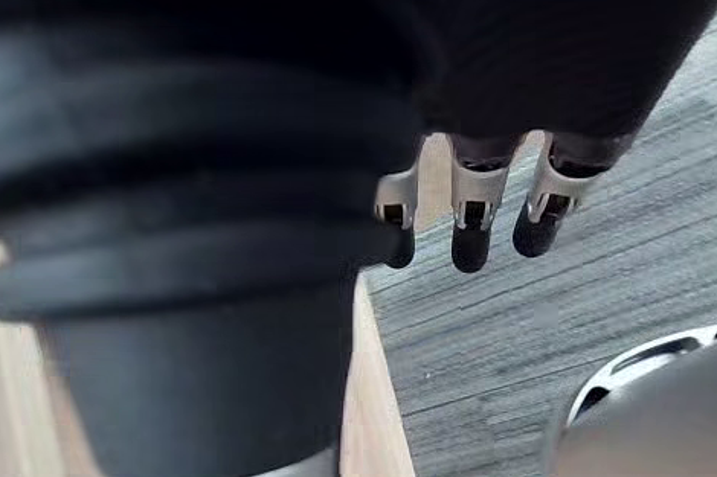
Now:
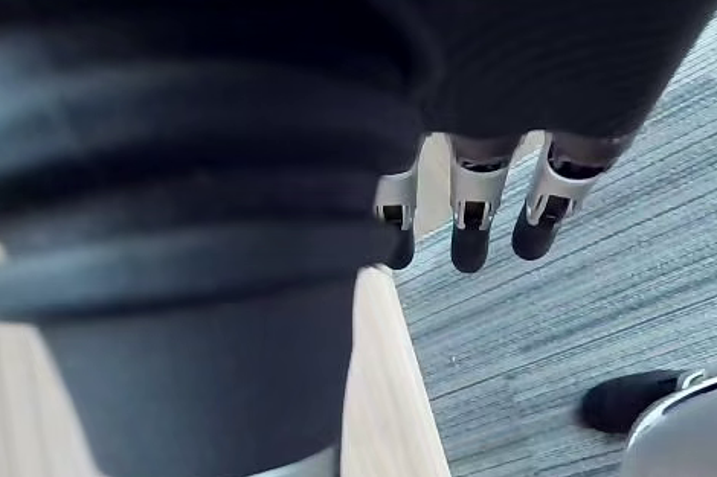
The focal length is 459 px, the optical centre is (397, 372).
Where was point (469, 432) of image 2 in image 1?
[440, 451]
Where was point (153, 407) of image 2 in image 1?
on the gripper
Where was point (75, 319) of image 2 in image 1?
on the gripper
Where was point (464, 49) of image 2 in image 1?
on the gripper
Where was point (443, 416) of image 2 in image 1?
[414, 434]
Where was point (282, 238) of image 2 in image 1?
on the gripper
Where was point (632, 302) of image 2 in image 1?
[610, 331]
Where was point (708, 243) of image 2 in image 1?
[691, 276]
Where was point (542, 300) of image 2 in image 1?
[520, 322]
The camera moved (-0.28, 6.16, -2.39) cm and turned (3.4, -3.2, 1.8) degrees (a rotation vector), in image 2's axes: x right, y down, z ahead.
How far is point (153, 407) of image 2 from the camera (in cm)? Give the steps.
Same point in image 1: it moves with the camera, so can't triangulate
Estimated depth ≈ 4.4 cm
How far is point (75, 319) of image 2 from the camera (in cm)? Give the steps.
Same point in image 1: it moves with the camera, so can't triangulate
Estimated depth ≈ 4.1 cm
